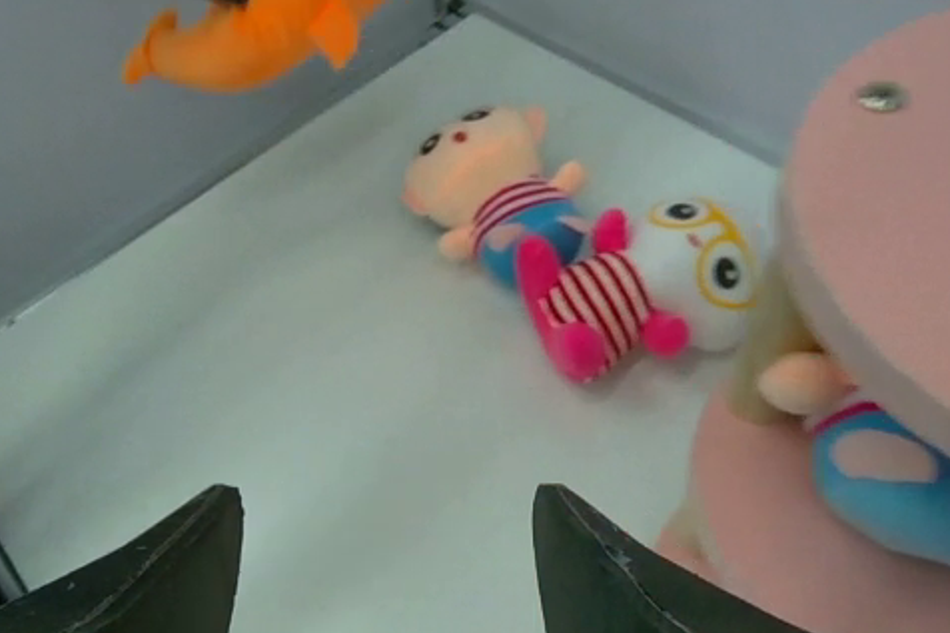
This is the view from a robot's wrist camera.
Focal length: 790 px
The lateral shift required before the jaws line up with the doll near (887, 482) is 17 cm right.
